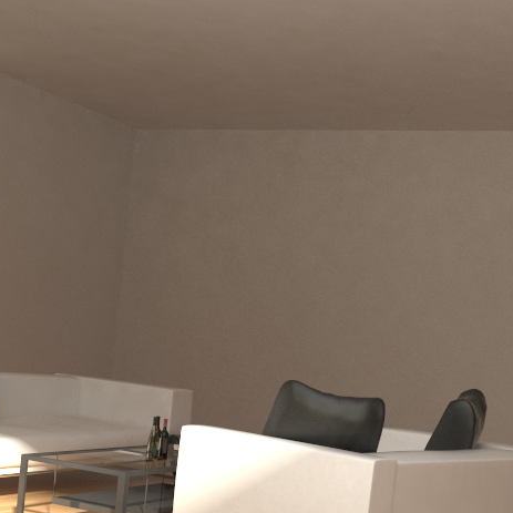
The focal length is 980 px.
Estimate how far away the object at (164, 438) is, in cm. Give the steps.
Edges: (165, 418), (162, 459)
True size ≈ 24.5 cm
Apparent size = √((165 − 162)² + (459 − 418)²) = 41 px
Distance from the camera = focal length × true size ÷ apparent size = 980 × 24.5 ÷ 41 = 585.6 cm
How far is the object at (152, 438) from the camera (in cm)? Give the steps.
Edges: (156, 416), (151, 460)
True size ≈ 26.0 cm
Apparent size = √((156 − 151)² + (460 − 416)²) = 44 px
Distance from the camera = focal length × true size ÷ apparent size = 980 × 26.0 ÷ 44 = 579.1 cm
